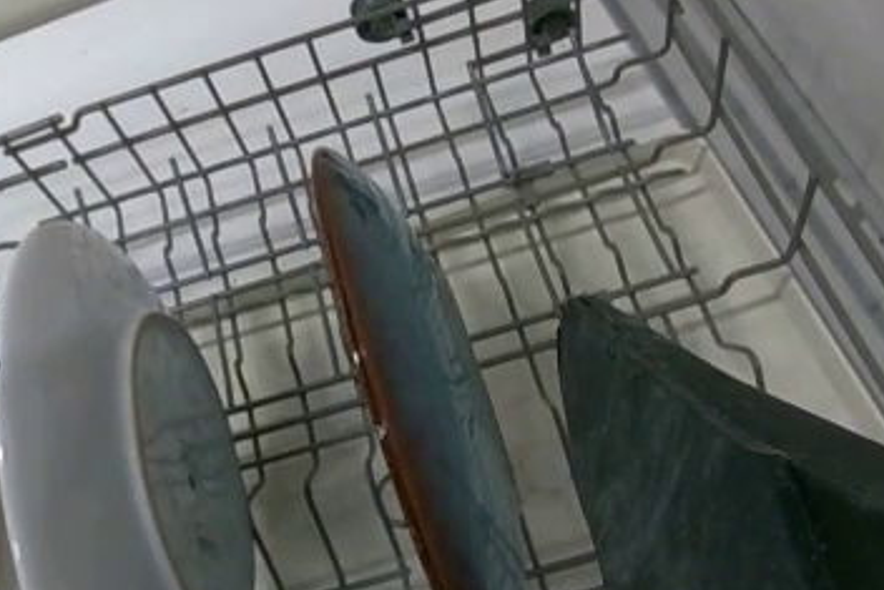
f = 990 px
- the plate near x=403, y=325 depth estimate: 12 inches
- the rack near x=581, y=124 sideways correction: right 6 inches
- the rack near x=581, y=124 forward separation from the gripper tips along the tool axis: 12 inches
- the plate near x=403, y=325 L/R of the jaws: right
